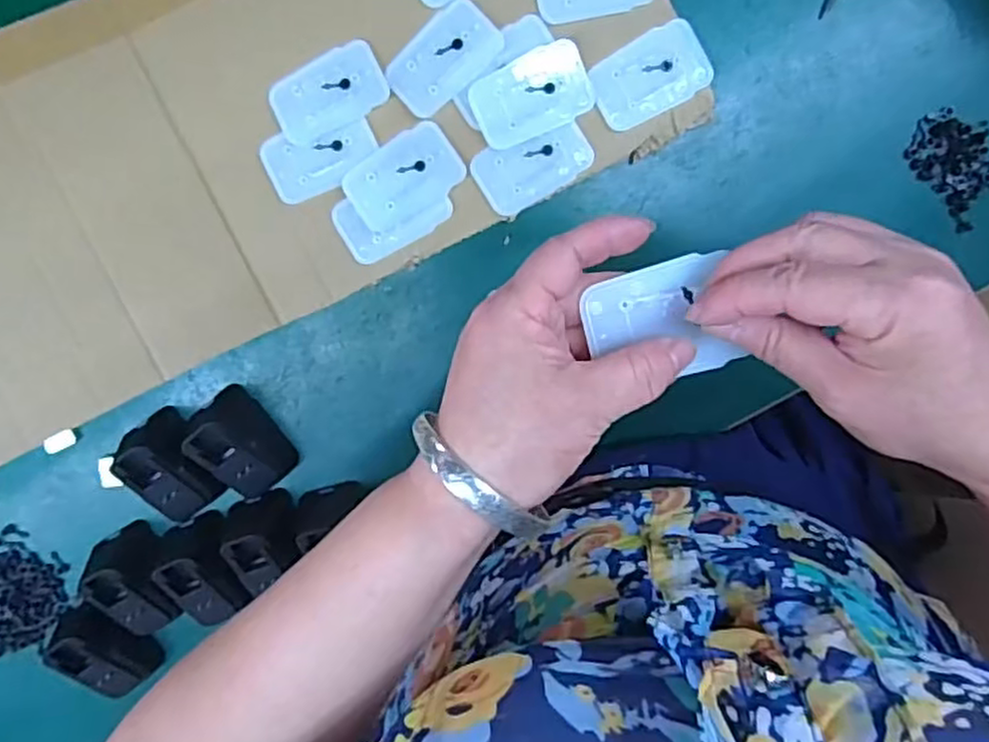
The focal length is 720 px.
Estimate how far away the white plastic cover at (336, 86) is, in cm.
44.0
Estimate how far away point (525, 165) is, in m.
0.440
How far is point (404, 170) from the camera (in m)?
0.438
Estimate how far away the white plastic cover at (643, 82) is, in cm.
43.3
